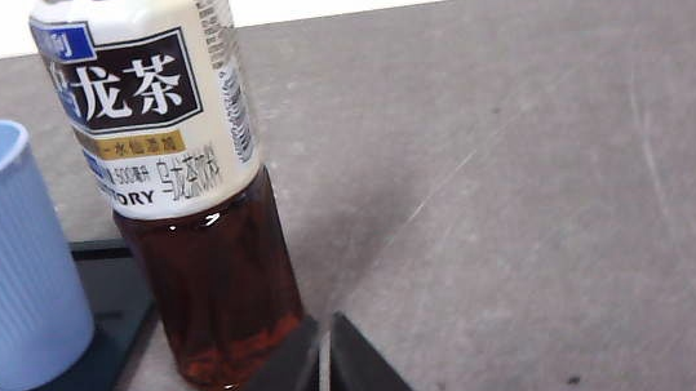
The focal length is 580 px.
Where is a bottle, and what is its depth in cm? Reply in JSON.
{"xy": [132, 25], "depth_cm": 16.7}
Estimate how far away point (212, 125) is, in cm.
19.1
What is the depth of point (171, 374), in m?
0.277
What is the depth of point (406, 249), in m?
0.324
